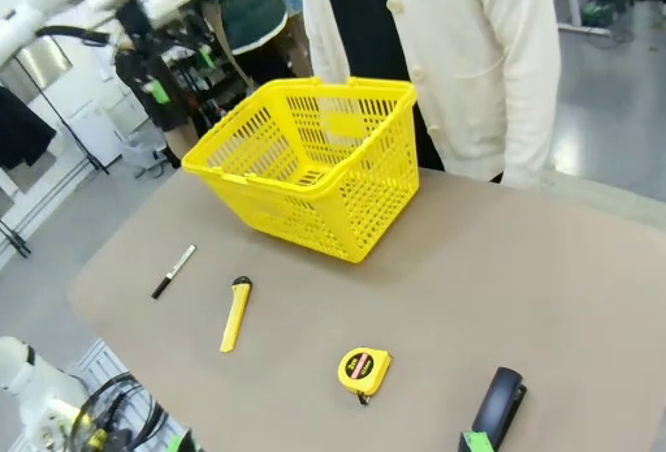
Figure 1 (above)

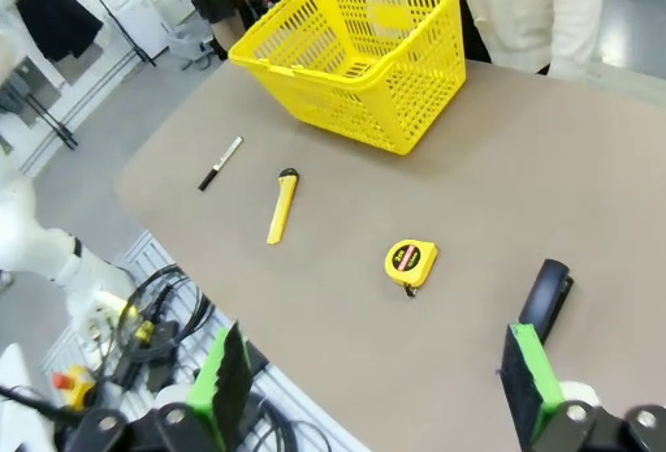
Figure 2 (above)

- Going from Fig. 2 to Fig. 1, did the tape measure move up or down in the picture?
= down
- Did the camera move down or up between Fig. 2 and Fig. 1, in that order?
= up
